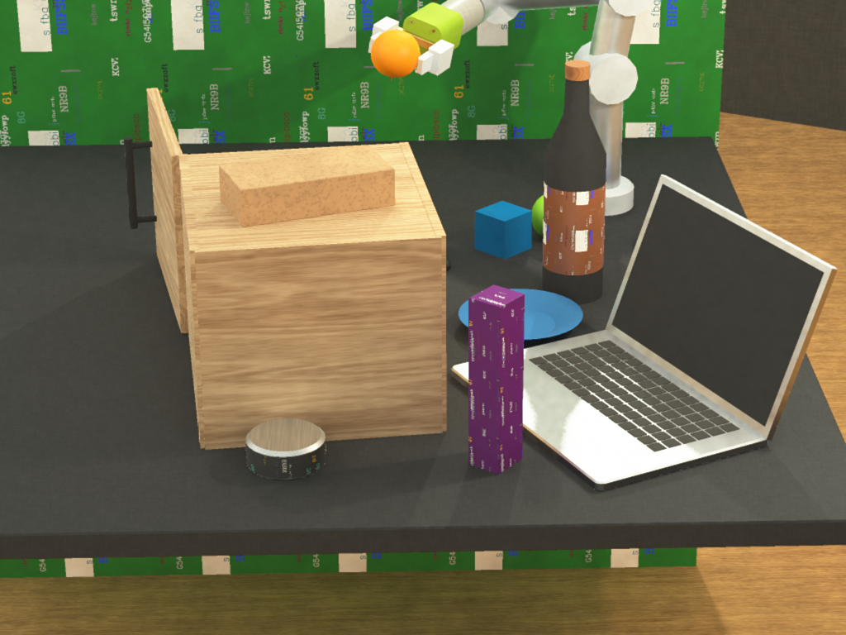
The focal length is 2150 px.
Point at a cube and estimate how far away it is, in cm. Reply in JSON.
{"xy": [503, 229], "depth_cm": 280.4}
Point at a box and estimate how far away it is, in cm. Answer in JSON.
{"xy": [496, 378], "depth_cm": 223.4}
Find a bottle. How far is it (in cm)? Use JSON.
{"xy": [574, 197], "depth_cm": 262.5}
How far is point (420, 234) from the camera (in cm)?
228.1
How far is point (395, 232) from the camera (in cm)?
228.6
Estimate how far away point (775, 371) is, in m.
2.329
